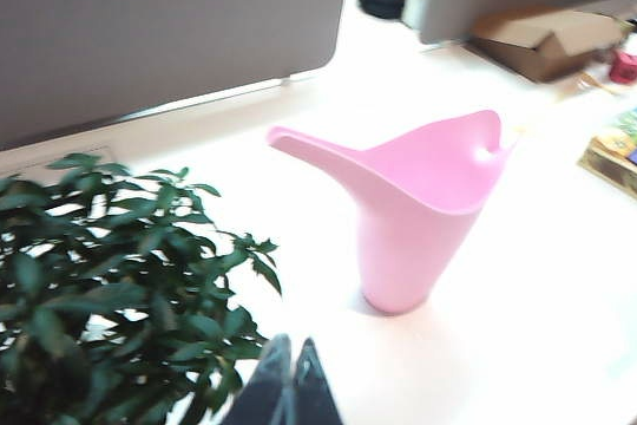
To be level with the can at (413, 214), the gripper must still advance 31.5 centimetres.
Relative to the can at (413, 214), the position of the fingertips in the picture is lower.
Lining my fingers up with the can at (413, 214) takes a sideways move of 6.4 centimetres to the right.
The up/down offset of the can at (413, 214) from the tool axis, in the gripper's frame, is 20.2 centimetres down.
